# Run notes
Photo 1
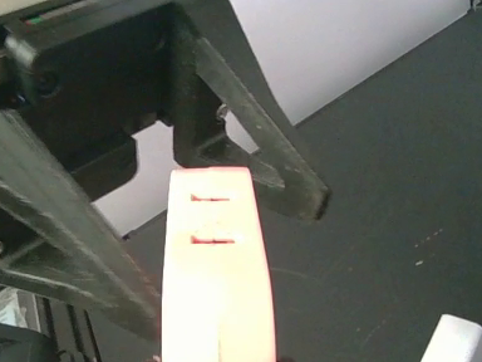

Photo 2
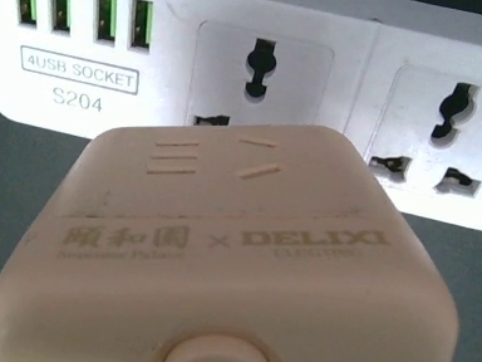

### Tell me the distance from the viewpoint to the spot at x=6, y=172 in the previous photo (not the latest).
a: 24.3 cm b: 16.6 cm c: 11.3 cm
c

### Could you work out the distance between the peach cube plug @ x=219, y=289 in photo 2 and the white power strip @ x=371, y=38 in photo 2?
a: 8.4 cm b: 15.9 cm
a

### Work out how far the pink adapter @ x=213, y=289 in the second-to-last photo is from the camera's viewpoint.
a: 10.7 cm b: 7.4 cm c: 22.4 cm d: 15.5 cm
b

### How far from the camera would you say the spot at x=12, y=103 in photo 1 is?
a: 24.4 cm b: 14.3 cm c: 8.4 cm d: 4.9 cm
b

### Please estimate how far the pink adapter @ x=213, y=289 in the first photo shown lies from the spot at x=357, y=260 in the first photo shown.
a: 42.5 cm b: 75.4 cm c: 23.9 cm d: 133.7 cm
a

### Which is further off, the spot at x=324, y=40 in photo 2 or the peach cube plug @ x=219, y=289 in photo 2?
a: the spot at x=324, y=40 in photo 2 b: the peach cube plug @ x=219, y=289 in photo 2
a

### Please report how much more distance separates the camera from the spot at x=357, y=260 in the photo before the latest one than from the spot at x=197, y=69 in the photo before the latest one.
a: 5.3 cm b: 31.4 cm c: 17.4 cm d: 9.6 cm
b

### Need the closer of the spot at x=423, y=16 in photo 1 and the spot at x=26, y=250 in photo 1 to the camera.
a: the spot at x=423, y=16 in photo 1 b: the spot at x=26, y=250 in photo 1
b

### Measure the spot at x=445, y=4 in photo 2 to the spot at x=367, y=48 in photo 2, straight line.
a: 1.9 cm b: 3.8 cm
b

